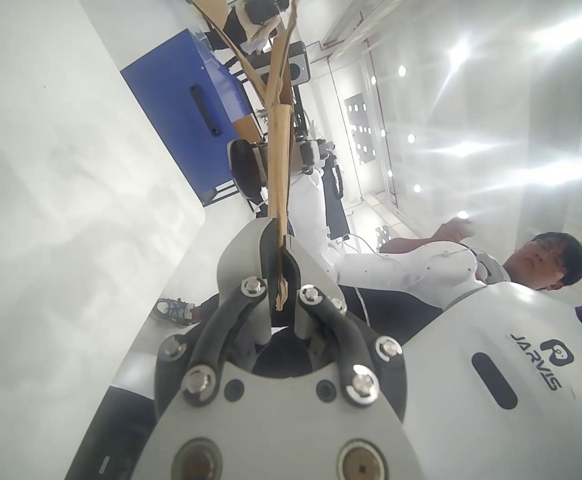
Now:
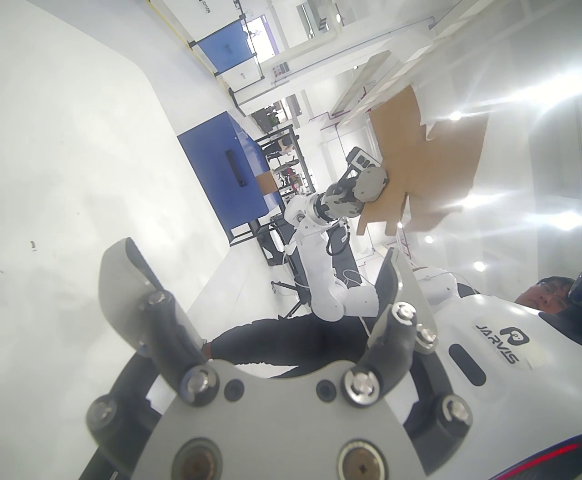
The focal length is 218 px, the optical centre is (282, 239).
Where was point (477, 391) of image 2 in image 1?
[504, 414]
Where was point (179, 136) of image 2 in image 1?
[123, 71]
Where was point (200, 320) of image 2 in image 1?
[186, 285]
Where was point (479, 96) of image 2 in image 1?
[486, 32]
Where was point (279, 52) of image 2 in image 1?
out of view
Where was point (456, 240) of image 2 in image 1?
[444, 191]
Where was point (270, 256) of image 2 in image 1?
[257, 210]
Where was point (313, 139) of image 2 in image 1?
hidden
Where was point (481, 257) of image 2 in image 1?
[466, 208]
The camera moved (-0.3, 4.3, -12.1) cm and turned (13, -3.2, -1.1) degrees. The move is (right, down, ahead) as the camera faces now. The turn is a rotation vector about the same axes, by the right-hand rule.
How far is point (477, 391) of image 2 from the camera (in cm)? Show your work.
Same point in image 1: (504, 414)
Lens distortion: too large to triangulate
Estimated depth ≈ 27.2 cm
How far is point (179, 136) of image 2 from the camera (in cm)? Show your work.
Same point in image 1: (123, 71)
Lens distortion: too large to triangulate
Estimated depth ≈ 79.4 cm
